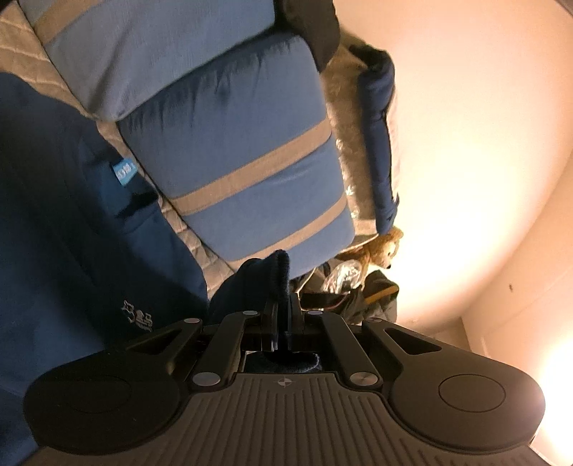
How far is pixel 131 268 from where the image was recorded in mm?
293

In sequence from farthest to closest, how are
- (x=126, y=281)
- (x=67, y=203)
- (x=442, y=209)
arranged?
(x=442, y=209), (x=126, y=281), (x=67, y=203)

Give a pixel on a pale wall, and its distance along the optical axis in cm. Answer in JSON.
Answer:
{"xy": [466, 143], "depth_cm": 75.6}

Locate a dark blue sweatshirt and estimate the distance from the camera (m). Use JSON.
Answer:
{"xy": [72, 215], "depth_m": 0.207}

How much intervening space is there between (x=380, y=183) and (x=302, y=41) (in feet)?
1.258

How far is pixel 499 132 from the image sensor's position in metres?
0.712

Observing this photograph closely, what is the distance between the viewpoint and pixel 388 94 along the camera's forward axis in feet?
1.369

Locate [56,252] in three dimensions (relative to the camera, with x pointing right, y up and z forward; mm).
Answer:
(-214, -12, 180)

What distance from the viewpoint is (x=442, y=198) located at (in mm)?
979

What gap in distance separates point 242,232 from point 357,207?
0.369m

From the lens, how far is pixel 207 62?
11.08 inches

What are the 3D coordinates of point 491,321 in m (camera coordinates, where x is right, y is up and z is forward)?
(2.309, -0.904, 2.174)

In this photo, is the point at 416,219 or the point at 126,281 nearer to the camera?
the point at 126,281

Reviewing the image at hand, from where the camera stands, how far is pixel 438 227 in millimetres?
1144

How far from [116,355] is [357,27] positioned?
28.29 inches

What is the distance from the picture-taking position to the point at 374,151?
51.7 cm

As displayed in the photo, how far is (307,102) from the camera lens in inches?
14.37

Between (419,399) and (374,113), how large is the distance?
49.8cm

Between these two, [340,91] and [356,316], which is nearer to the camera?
[340,91]
